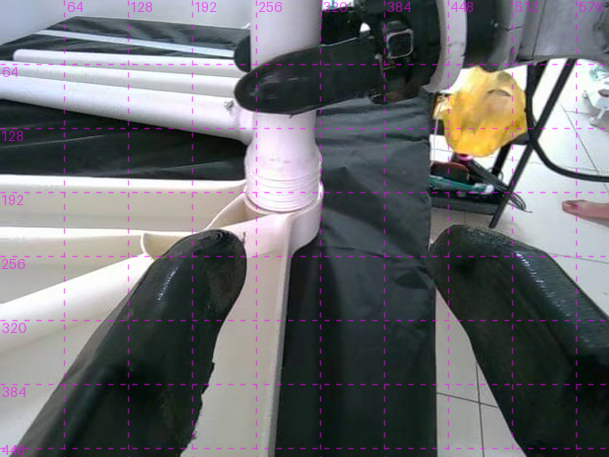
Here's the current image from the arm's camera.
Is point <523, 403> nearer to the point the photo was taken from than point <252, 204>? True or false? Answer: true
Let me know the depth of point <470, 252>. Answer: around 8.3 centimeters
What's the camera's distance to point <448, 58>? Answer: around 17.4 centimeters
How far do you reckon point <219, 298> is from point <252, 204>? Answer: around 18.1 centimeters
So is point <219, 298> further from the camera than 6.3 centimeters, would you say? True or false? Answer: true
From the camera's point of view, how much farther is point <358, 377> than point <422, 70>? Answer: around 4.6 centimeters
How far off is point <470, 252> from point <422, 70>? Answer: around 12.7 centimeters
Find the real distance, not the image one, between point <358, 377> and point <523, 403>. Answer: around 17.0 centimeters
